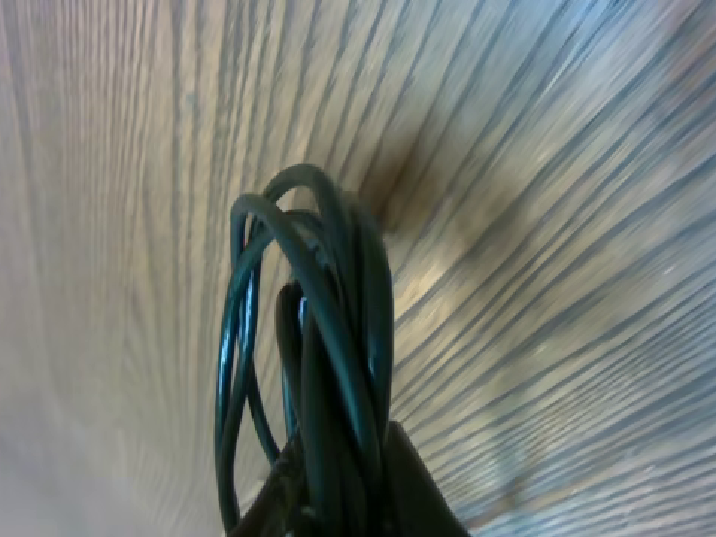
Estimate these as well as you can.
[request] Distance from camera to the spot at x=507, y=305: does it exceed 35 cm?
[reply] No
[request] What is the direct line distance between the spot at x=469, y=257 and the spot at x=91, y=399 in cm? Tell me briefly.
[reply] Roughly 37.9 cm in a straight line.
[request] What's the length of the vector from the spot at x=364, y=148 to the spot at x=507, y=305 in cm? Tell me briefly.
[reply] That's roughly 6.2 cm.
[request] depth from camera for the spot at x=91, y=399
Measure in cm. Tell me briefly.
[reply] I'd say 40.0 cm.
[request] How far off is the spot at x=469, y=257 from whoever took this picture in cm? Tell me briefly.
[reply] The depth is 13.9 cm.
